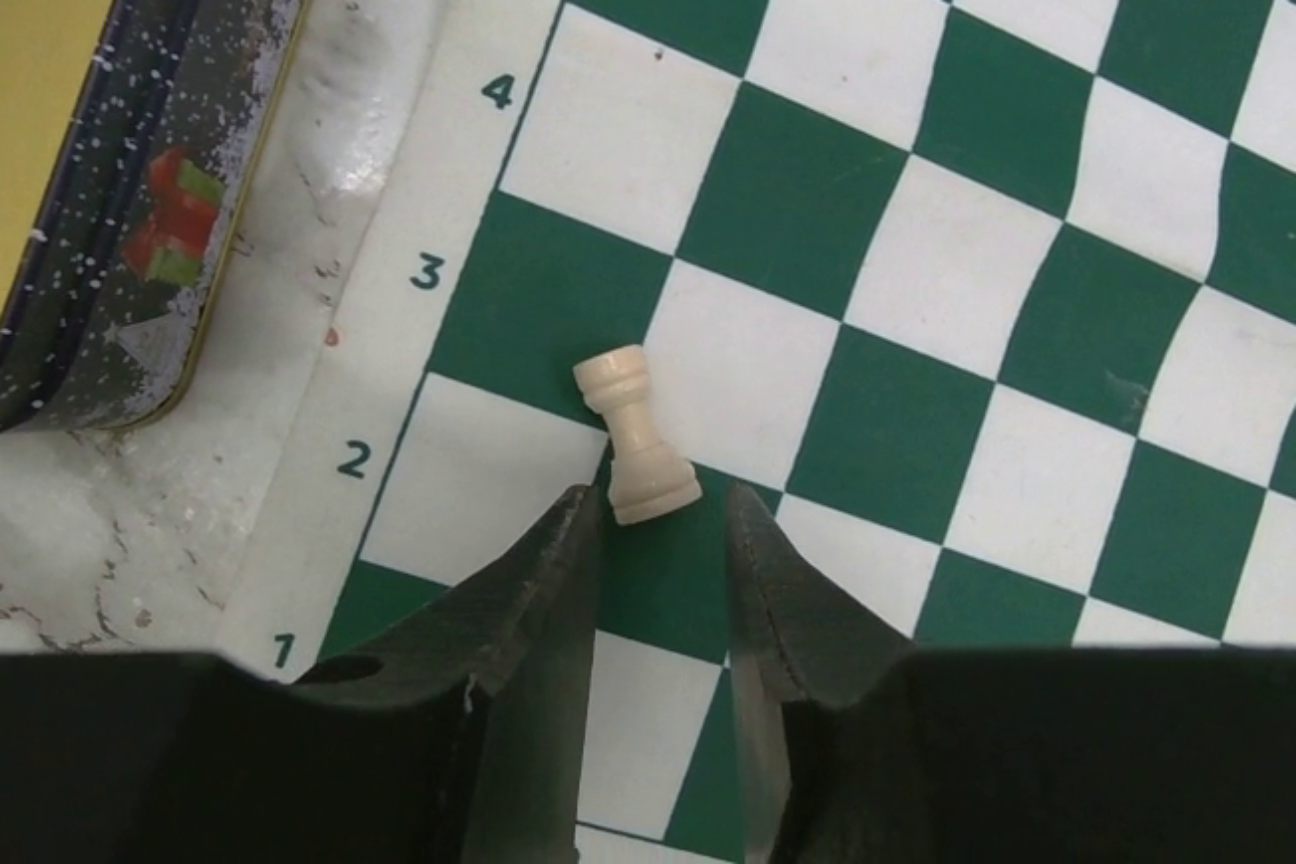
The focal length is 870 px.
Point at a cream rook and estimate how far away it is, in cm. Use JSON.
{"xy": [640, 436], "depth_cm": 16.3}
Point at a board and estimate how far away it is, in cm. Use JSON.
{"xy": [1046, 309], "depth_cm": 18.6}
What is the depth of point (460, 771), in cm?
6.0
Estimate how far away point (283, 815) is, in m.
0.04
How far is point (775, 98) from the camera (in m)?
0.17
